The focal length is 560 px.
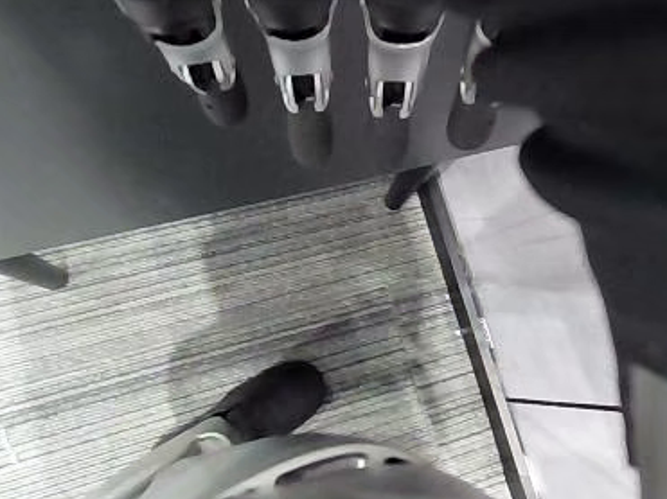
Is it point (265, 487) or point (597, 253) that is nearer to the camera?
point (597, 253)

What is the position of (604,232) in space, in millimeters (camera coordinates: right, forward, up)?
(35, 70, 2)

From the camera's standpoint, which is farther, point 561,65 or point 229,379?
point 229,379

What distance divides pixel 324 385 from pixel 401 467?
1.385 ft

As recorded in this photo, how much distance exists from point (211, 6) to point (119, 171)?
0.705 feet

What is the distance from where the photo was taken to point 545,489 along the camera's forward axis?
57.6 cm

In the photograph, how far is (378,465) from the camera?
207mm

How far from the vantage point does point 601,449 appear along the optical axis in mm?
451

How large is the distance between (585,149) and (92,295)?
2.149ft

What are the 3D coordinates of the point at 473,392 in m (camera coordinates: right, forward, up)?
(0.161, 0.643, -0.163)

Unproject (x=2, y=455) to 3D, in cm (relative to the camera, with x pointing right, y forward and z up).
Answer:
(-34.7, 61.7, -21.6)

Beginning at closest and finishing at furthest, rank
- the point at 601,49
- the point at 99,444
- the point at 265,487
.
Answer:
the point at 601,49 → the point at 265,487 → the point at 99,444

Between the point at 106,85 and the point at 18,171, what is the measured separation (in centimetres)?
7.4

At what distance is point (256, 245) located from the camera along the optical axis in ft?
2.163

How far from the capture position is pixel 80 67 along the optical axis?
207 millimetres

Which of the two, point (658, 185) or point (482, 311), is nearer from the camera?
point (658, 185)

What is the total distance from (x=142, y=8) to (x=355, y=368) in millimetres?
580

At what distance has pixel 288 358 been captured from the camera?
0.637 metres

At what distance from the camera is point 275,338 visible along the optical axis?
640 mm

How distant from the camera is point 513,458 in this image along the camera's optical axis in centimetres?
62.0

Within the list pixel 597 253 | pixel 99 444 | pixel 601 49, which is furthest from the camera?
pixel 99 444

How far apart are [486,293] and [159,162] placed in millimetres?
431

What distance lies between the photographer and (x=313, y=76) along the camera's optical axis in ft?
0.428
